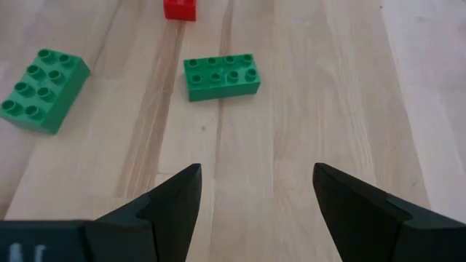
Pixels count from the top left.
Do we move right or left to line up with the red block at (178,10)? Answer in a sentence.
To grasp the red block at (178,10), the jaws have to slide left.
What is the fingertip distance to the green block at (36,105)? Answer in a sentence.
The green block at (36,105) sits 16.9 centimetres from the gripper's fingertips.
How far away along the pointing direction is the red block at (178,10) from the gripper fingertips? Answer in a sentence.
The forward offset of the red block at (178,10) from the gripper's fingertips along the gripper's pointing direction is 16.5 centimetres.
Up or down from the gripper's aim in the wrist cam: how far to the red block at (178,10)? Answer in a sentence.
In tool coordinates, the vertical delta from the gripper's pointing axis to the red block at (178,10) is 8.8 centimetres up.
